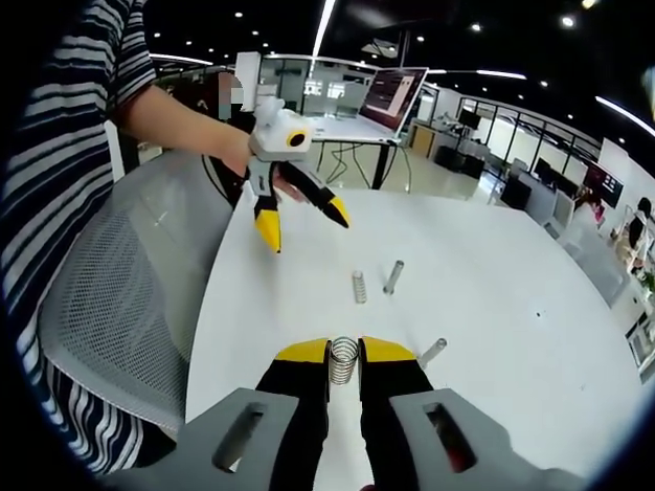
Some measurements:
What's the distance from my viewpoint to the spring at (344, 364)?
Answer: Approximately 11.2 cm.
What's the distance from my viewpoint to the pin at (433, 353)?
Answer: Approximately 19.3 cm.
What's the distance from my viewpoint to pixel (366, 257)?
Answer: Approximately 37.7 cm.
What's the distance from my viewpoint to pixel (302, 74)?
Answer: Approximately 433.6 cm.
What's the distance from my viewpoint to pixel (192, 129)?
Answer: Approximately 23.8 cm.
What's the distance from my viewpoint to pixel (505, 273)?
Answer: Approximately 37.6 cm.
